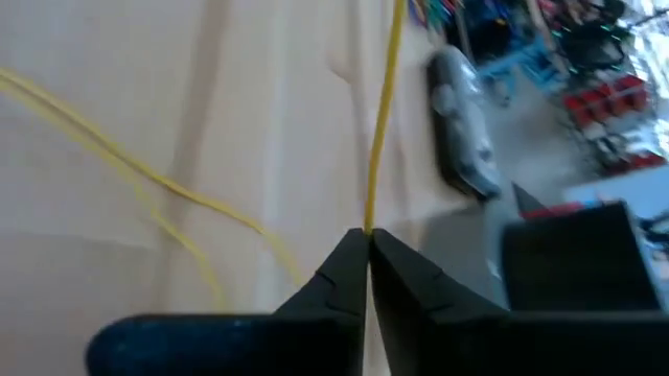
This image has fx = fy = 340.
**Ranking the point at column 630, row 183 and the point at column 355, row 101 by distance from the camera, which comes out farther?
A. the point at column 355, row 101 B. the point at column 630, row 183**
B

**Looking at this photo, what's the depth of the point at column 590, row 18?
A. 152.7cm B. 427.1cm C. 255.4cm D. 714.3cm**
C

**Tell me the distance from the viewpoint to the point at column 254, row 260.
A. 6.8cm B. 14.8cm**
B

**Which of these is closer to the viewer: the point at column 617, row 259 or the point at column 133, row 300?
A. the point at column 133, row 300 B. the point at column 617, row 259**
A

